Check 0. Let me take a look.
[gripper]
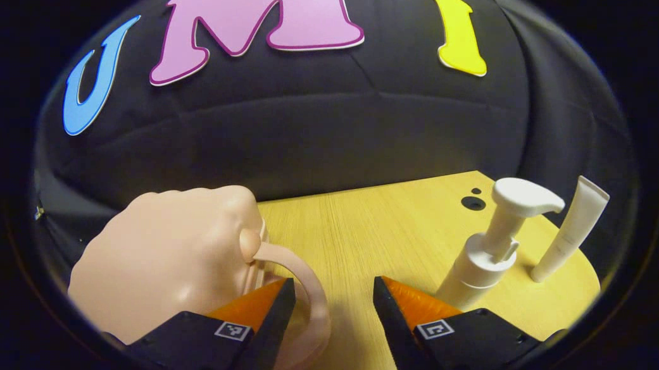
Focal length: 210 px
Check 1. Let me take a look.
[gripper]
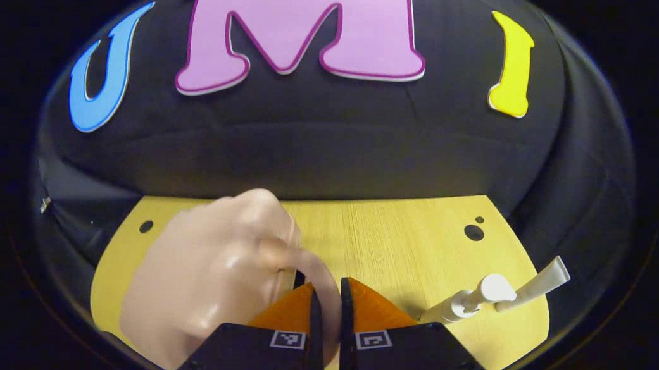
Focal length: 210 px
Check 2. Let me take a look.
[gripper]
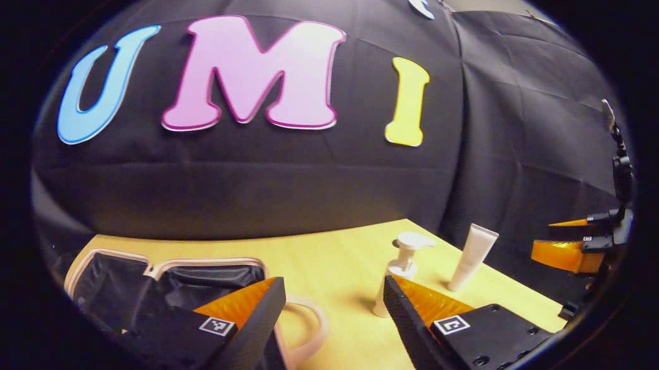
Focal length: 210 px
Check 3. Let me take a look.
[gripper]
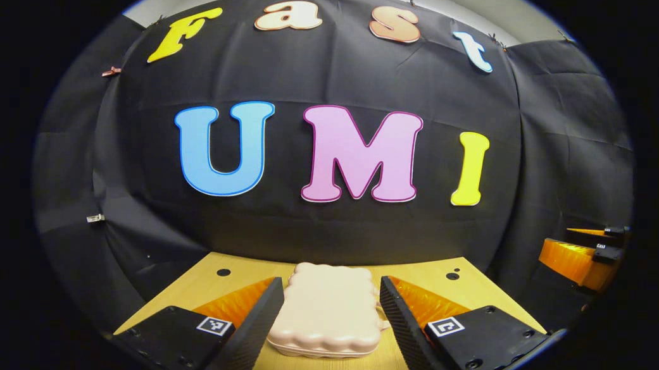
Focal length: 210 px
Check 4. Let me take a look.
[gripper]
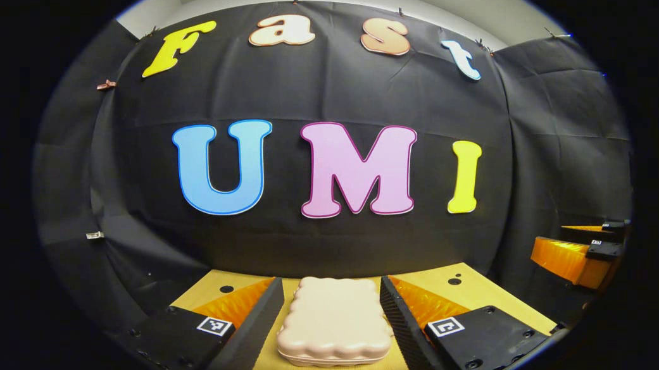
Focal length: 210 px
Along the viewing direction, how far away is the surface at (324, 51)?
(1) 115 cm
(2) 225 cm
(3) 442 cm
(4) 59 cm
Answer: (4) 59 cm
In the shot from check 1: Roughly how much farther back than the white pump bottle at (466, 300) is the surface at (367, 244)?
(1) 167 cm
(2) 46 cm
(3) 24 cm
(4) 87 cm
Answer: (3) 24 cm
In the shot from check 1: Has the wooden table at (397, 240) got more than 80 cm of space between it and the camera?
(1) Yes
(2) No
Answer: (2) No
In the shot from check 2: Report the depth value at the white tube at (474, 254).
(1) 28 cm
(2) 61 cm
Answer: (1) 28 cm
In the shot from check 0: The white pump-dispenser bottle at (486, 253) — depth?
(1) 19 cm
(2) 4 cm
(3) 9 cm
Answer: (3) 9 cm
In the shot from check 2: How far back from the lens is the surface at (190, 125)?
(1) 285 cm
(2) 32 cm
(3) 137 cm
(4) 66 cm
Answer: (2) 32 cm
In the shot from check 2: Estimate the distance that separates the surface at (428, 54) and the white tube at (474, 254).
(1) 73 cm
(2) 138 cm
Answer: (1) 73 cm
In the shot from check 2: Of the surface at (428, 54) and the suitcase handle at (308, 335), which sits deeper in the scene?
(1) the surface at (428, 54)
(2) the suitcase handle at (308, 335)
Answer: (1) the surface at (428, 54)
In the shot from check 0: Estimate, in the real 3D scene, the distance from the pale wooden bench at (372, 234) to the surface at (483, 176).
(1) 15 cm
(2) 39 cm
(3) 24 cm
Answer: (2) 39 cm
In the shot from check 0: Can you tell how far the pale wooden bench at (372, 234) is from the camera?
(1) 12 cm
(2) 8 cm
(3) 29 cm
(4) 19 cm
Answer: (3) 29 cm
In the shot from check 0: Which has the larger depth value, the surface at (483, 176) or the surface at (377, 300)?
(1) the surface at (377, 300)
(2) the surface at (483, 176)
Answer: (2) the surface at (483, 176)
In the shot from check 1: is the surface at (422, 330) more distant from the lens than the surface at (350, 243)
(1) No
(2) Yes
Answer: (1) No
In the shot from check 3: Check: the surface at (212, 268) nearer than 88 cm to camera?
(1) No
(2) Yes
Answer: (2) Yes
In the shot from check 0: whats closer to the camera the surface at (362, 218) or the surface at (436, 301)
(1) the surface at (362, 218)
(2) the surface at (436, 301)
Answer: (2) the surface at (436, 301)
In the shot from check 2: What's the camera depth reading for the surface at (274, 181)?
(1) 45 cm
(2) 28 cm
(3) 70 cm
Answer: (1) 45 cm
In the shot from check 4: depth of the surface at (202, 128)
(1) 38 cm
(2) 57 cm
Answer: (2) 57 cm
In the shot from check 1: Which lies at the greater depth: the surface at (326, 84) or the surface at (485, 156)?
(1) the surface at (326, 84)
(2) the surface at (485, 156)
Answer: (2) the surface at (485, 156)
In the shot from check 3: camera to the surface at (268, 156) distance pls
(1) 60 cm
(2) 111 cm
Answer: (1) 60 cm
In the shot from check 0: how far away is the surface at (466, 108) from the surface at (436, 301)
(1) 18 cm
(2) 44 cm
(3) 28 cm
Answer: (2) 44 cm
